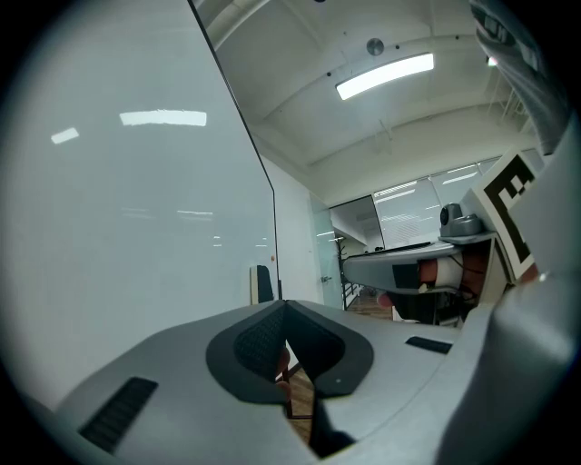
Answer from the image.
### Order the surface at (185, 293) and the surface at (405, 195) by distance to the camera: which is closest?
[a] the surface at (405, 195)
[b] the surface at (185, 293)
[b]

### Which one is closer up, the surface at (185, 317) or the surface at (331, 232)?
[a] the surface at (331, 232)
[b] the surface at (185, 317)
[b]

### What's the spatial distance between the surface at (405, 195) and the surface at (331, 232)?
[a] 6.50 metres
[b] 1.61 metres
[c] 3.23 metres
[b]

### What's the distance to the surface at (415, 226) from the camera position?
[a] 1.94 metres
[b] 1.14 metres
[a]

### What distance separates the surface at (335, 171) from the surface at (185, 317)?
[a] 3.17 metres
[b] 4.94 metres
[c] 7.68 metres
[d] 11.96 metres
[a]

